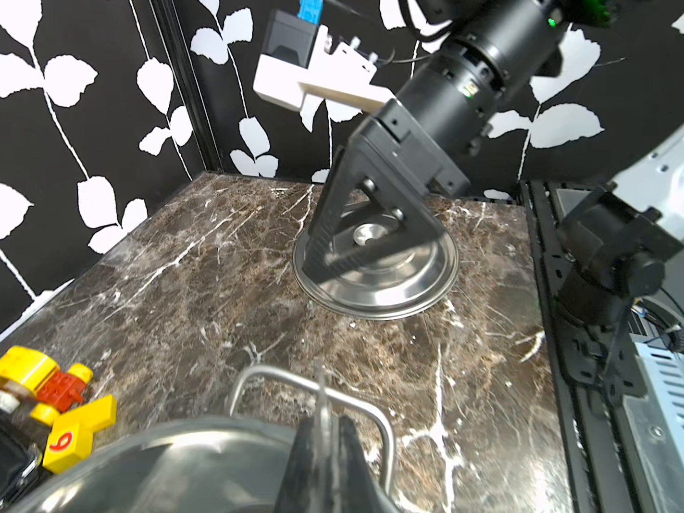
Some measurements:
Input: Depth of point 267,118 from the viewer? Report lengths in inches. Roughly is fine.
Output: 29 inches
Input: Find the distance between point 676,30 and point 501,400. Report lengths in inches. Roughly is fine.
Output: 22 inches
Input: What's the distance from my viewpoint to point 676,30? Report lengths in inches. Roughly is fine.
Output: 19 inches
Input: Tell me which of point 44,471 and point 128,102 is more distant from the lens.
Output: Point 128,102
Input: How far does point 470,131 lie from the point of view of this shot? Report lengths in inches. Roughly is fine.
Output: 7 inches
